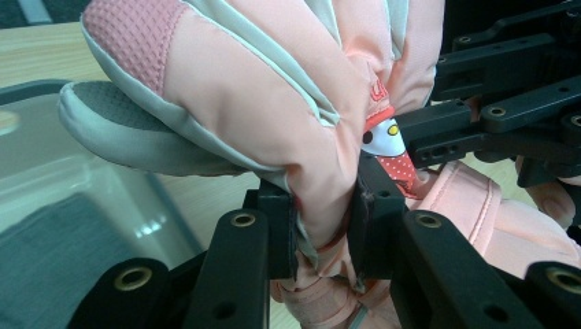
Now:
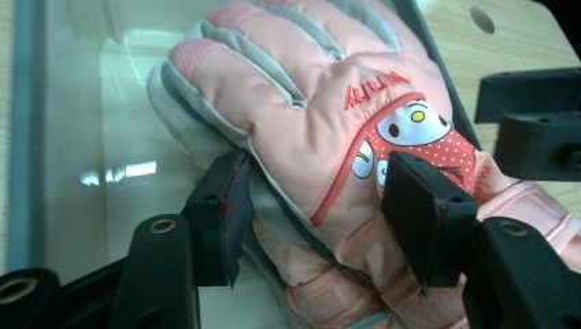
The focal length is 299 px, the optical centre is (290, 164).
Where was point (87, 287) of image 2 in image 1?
on the gripper
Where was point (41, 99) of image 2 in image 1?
out of view
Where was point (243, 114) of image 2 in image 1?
moved
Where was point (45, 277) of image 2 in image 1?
on the gripper
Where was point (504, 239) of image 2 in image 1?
on the gripper
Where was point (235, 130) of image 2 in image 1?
moved
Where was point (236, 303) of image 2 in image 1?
out of view
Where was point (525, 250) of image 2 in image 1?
on the gripper
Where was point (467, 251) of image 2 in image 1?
on the gripper
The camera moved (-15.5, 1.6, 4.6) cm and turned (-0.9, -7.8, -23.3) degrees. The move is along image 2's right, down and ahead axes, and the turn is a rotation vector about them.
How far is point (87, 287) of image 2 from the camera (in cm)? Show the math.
Same point in image 1: it moves with the camera, so can't triangulate
Depth by eye ≈ 6.0 cm
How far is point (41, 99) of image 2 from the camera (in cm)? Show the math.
Same point in image 1: out of view, so can't triangulate
Depth by eye ≈ 9.1 cm
